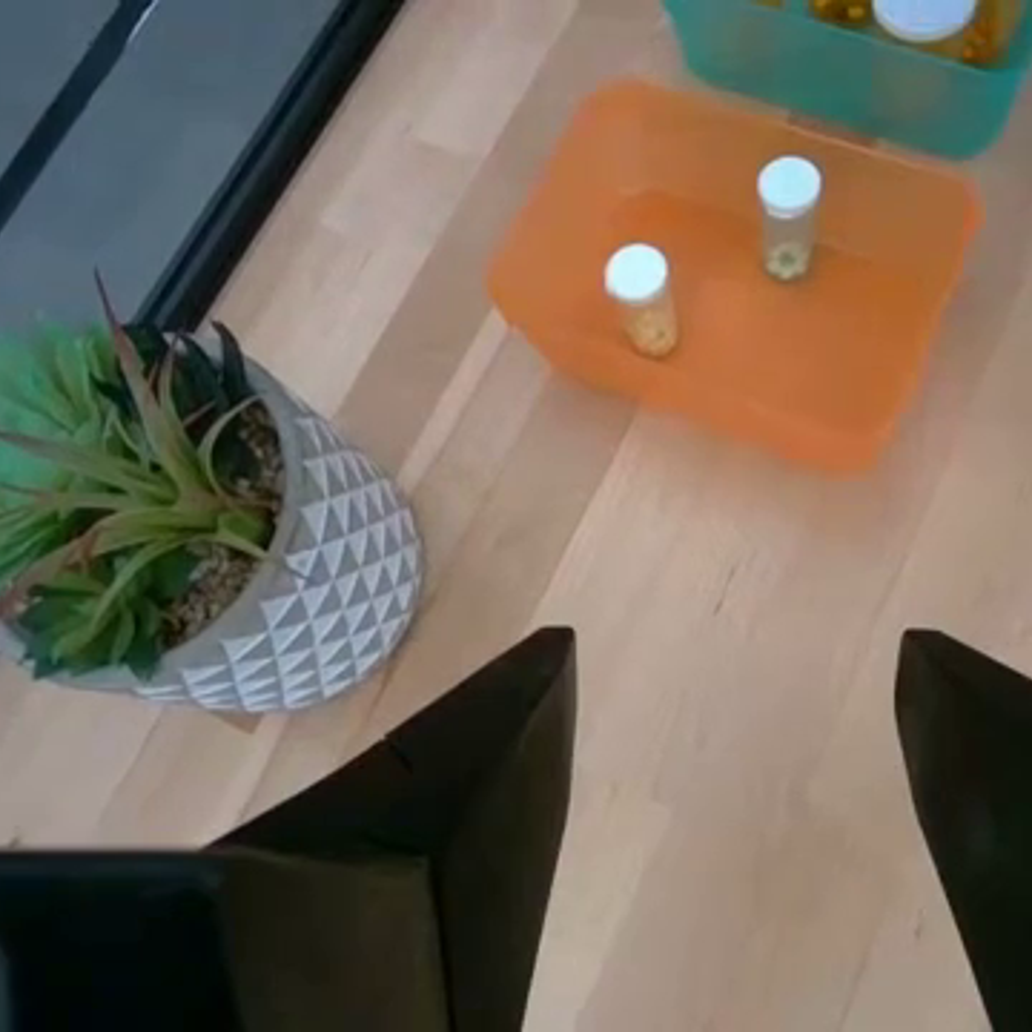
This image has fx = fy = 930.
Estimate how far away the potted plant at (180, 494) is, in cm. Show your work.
Physical span ≈ 12.4 cm
Edges: (25, 664), (279, 387)
Apparent span = √((279 − 25)² + (664 − 387)²) = 376 px
Depth = focal length × physical span ÷ apparent span = 930 × 12.4 ÷ 376 = 30.7 cm
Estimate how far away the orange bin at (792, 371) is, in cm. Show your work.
Physical span ≈ 19.4 cm
Edges: (535, 189), (932, 337)
Apparent span = √((932 − 535)² + (337 − 189)²) = 424 px
Depth = focal length × physical span ÷ apparent span = 930 × 19.4 ÷ 424 = 42.6 cm
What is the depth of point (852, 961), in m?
0.37
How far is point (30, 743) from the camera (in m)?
0.44
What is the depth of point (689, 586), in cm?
41.8
